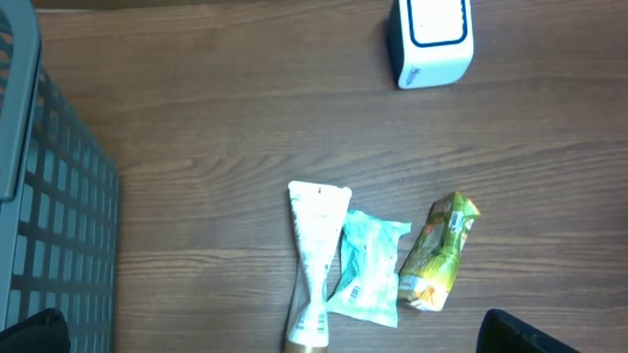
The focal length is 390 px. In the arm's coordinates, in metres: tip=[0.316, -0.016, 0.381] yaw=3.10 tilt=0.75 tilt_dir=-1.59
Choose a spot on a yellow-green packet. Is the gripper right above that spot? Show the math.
Yellow-green packet: pixel (430, 265)
Going straight down, the gripper lands at: (269, 315)
Offset right in the picture ≈ 0.175 m
Offset up in the picture ≈ 0.053 m
Picture right, in the arm's axes = (cos(yaw), sin(yaw)) = (cos(3.10), sin(3.10)) = (-0.999, 0.042)
Picture up, in the arm's axes = (-sin(yaw), cos(yaw)) = (-0.042, -0.999)
Move = offset right × picture right + offset up × picture up = 0.175 × (-0.999, 0.042) + 0.053 × (-0.042, -0.999) = (-0.177, -0.046) m
Target = tip + move = (0.316, -0.016) + (-0.177, -0.046) = (0.139, -0.062) m
Length of the move = √((-0.177)² + (-0.046)²) = 0.183 m
Lined up (within 0.02 m)? 0.183 ≥ 0.02, so no
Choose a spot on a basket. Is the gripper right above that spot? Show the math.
Basket: pixel (1, 192)
Going straight down, the gripper lands at: (269, 315)
Offset right in the picture ≈ -0.154 m
Offset up in the picture ≈ 0.069 m
Picture right, in the arm's axes = (cos(yaw), sin(yaw)) = (cos(3.10), sin(3.10)) = (-0.999, 0.042)
Picture up, in the arm's axes = (-sin(yaw), cos(yaw)) = (-0.042, -0.999)
Move = offset right × picture right + offset up × picture up = -0.154 × (-0.999, 0.042) + 0.069 × (-0.042, -0.999) = (0.151, -0.075) m
Target = tip + move = (0.316, -0.016) + (0.151, -0.075) = (0.467, -0.091) m
Length of the move = √(0.151² + (-0.075)²) = 0.169 m
Lined up (within 0.02 m)? 0.169 ≥ 0.02, so no
